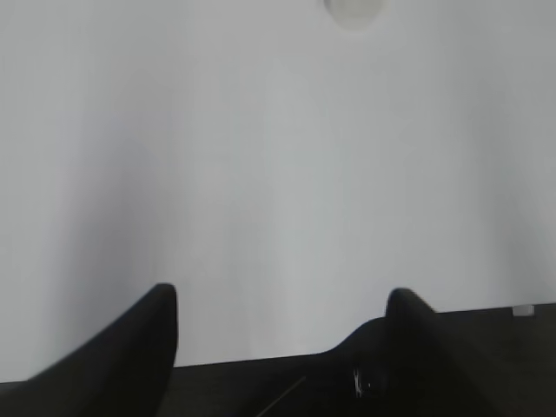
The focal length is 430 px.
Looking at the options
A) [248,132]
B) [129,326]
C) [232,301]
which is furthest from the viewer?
[248,132]

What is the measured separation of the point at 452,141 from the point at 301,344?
0.248 metres

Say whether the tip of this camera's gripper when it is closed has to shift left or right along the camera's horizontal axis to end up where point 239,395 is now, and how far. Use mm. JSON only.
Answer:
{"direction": "left", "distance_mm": 32}

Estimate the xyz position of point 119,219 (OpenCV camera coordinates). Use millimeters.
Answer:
(-137, 22, 370)

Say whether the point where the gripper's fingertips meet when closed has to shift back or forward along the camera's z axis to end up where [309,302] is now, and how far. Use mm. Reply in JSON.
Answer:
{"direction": "forward", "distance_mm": 243}

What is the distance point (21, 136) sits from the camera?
0.384m

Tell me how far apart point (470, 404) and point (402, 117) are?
1.275ft

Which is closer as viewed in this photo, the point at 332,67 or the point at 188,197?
the point at 188,197

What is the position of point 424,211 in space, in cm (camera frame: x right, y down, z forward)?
(13.7, 1.6, 40.2)

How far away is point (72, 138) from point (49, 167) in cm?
3.2

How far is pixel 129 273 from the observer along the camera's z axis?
14.00 inches

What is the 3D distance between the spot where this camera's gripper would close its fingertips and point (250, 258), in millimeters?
253

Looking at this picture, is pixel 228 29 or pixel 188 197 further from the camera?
pixel 228 29

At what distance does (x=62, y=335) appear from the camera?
0.335m

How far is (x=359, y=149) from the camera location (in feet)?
1.368

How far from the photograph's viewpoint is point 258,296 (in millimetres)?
360

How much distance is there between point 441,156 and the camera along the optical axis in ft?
1.390

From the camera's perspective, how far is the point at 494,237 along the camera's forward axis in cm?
40.1

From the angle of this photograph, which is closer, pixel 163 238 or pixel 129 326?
pixel 129 326

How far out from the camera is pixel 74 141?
1.274ft

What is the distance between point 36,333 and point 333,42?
0.383 metres

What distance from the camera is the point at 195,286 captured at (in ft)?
1.175

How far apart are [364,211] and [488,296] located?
5.14 inches

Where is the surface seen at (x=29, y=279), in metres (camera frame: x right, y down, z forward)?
(-0.199, 0.068, 0.346)

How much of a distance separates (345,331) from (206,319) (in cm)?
11.6

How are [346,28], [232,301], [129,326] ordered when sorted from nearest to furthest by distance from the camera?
1. [129,326]
2. [232,301]
3. [346,28]

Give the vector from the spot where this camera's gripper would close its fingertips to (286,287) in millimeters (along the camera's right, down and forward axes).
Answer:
(5, 48, 245)
